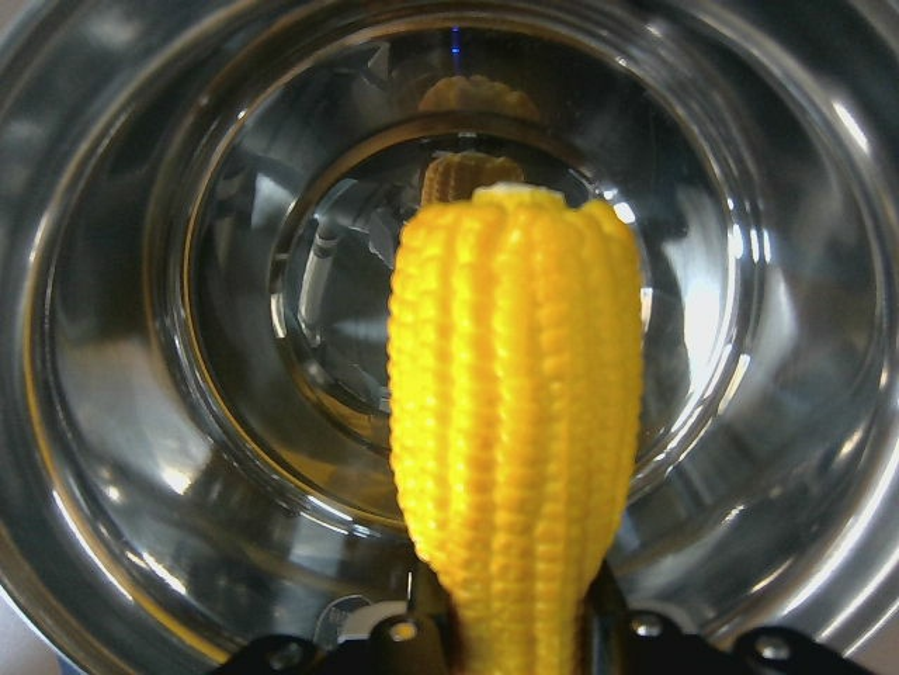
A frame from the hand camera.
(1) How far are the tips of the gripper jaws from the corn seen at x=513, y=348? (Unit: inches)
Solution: About 3.1 in
